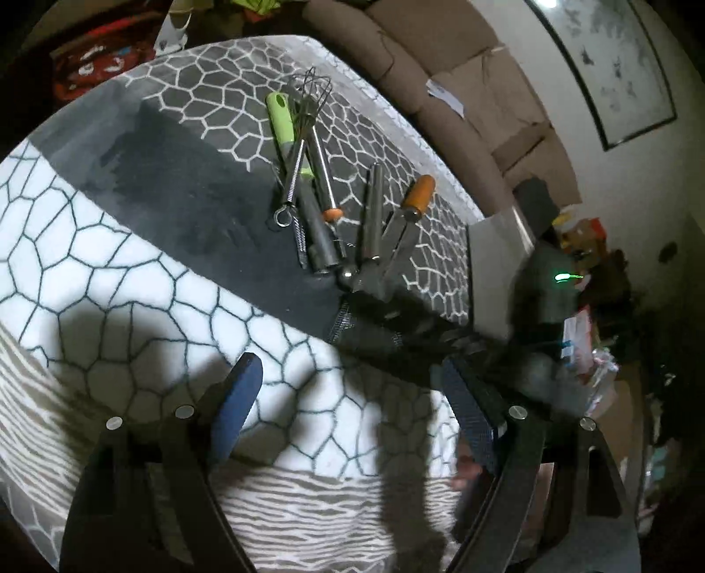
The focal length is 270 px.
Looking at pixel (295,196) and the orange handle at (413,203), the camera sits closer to pixel (295,196).
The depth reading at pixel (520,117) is 43 inches.
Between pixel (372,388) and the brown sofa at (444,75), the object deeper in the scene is the brown sofa at (444,75).
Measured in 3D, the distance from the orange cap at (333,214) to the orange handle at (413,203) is 5 inches.
